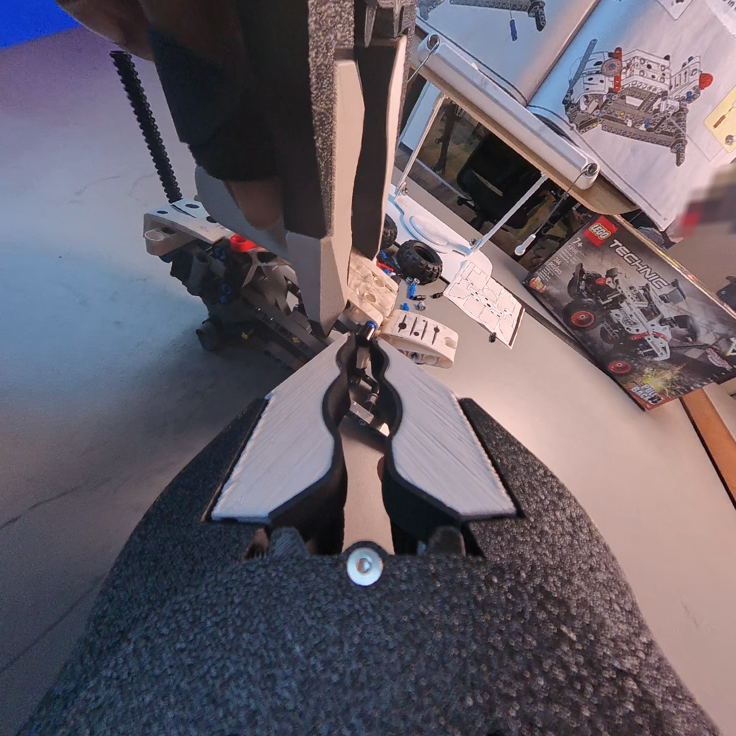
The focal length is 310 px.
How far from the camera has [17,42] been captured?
0.266 metres

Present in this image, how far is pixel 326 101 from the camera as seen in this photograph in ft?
0.234

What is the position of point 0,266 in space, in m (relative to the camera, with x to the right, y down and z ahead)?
(-0.188, -0.052, 0.158)

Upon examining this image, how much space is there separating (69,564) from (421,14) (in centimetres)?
46.0

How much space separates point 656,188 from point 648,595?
1.193 ft

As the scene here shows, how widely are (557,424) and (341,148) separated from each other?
330mm

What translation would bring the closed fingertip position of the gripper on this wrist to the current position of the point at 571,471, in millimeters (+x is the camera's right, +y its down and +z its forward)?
(187, 110, 131)

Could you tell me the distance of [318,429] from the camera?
0.084 meters

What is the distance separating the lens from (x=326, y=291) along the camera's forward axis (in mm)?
121

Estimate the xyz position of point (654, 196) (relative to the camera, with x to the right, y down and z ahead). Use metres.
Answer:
(0.284, -0.170, 0.306)

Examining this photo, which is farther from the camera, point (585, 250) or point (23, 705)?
point (585, 250)

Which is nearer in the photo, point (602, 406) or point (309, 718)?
point (309, 718)

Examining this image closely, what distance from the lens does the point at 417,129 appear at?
3226mm

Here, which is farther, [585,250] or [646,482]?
[585,250]

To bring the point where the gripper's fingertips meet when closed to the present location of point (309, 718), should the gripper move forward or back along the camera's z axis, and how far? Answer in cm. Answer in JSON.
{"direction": "back", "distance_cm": 11.5}

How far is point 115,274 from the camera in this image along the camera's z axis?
0.609ft

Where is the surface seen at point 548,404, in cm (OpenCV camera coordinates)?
(19.6, 4.0, 33.5)

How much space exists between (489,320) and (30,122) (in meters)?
0.438

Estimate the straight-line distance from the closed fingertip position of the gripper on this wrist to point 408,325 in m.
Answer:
0.024

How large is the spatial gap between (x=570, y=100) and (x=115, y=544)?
1.478 ft

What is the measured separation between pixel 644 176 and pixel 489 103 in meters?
0.166

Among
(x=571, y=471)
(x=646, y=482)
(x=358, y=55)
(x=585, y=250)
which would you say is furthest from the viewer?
(x=585, y=250)

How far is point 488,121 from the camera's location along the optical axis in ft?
1.028

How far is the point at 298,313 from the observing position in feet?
0.564

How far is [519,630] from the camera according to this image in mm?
45

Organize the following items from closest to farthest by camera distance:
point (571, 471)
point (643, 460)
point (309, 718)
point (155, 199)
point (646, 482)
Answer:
point (309, 718), point (155, 199), point (571, 471), point (646, 482), point (643, 460)

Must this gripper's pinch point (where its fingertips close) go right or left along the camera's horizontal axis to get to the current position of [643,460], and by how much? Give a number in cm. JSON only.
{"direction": "right", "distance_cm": 32.1}
